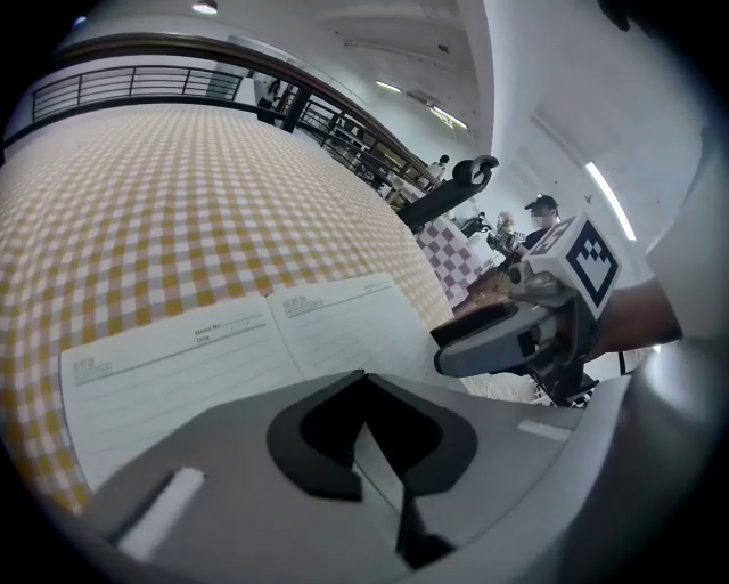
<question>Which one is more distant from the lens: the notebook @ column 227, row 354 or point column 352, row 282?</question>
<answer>point column 352, row 282</answer>
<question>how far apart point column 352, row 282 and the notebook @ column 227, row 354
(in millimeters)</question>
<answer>130</answer>
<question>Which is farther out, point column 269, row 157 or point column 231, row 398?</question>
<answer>point column 269, row 157</answer>
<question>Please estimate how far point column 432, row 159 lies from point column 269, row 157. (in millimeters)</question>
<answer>6913</answer>
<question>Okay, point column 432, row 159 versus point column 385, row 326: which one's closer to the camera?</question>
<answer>point column 385, row 326</answer>
